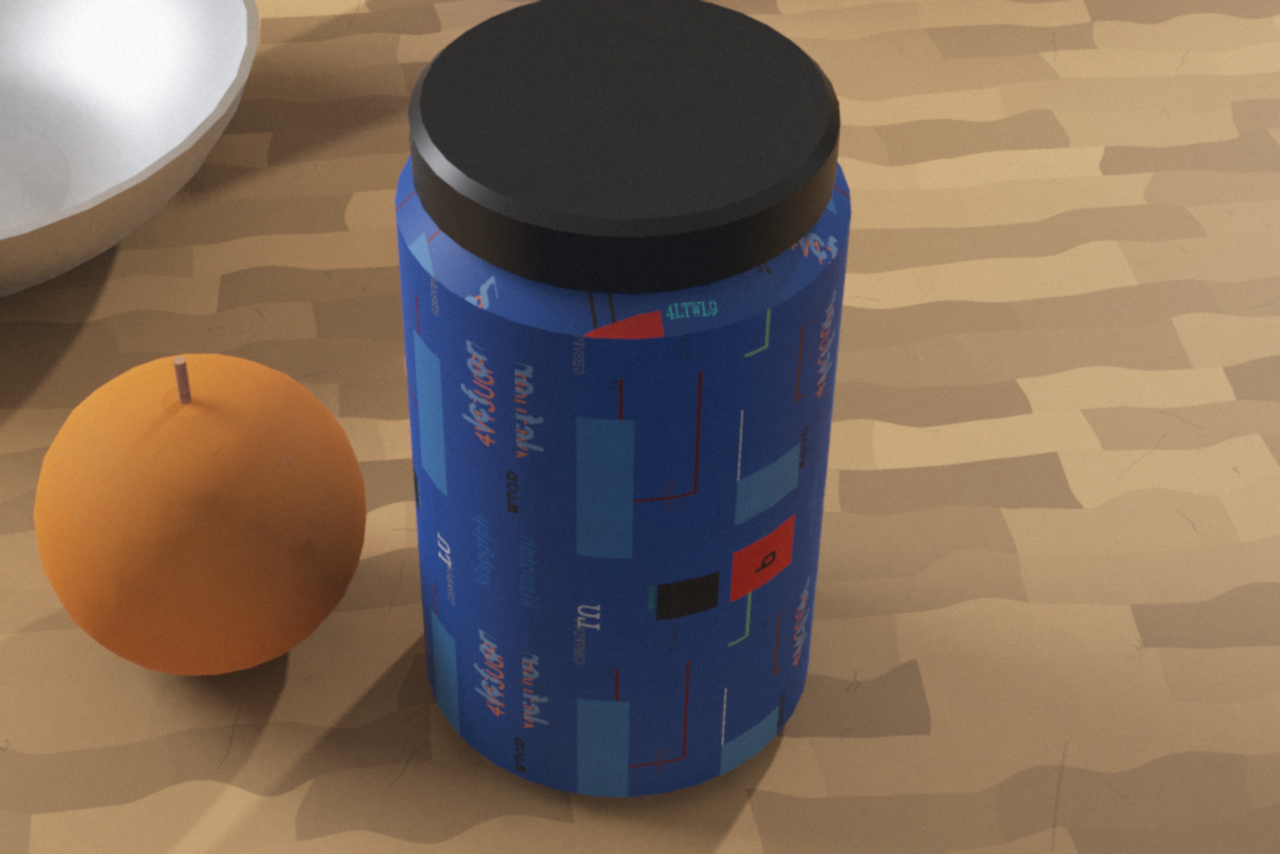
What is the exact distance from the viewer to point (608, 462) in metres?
0.387

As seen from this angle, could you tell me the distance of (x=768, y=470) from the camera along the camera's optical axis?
0.401 meters

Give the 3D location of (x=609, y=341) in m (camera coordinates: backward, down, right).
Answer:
(-0.370, -0.014, -0.005)

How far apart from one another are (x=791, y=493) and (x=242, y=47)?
0.231 m

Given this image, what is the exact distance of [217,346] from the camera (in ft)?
1.821

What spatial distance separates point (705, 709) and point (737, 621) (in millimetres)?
22

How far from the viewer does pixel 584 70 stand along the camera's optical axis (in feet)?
1.285

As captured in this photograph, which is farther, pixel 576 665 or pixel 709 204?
pixel 576 665

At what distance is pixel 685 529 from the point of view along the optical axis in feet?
1.312

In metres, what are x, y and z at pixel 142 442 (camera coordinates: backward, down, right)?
(-0.440, 0.003, -0.095)

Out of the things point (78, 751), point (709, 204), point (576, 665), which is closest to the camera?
point (709, 204)

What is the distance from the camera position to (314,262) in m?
0.580

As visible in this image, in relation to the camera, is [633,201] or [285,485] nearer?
[633,201]

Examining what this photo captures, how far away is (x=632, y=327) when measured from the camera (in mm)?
369

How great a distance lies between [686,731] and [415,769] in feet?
0.192

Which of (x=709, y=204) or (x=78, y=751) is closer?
(x=709, y=204)

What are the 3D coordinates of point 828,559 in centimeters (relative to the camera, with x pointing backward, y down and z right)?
(-50.4, 2.9, 4.1)

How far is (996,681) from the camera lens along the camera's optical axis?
18.79 inches

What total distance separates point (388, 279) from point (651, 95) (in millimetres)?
201

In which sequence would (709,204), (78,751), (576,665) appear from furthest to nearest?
(78,751) > (576,665) > (709,204)

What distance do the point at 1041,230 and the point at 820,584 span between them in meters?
0.145

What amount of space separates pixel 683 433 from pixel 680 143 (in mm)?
48

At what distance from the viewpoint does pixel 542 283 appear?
0.372 metres
